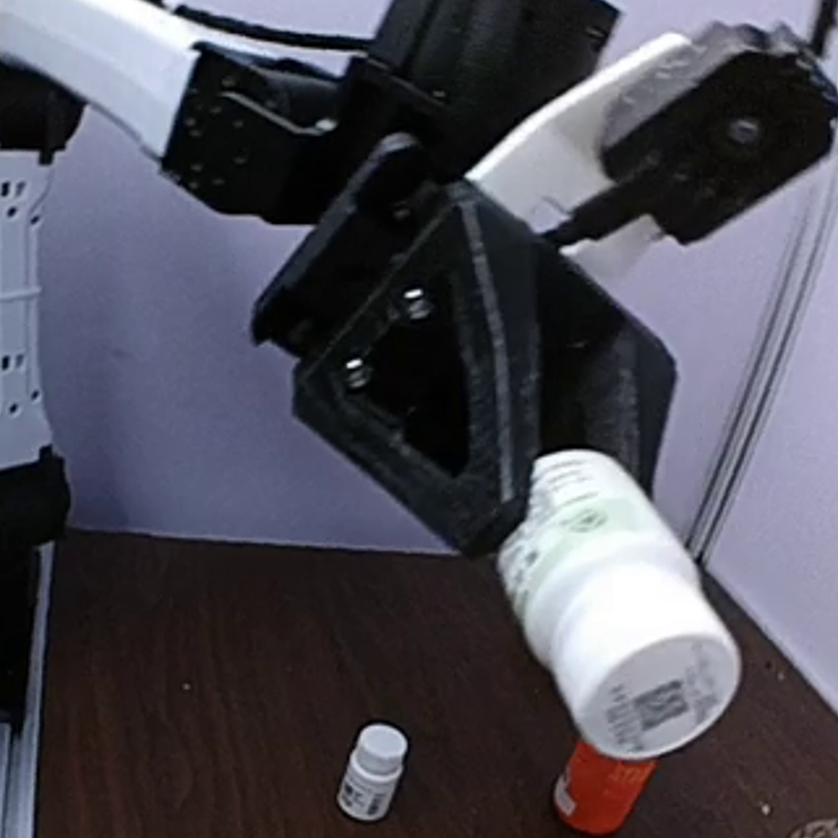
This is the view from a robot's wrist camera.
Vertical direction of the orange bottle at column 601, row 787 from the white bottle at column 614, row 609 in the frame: down
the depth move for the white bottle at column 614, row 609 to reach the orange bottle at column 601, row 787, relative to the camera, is farther
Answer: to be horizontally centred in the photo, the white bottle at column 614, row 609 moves left.
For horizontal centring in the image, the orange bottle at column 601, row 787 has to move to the left.
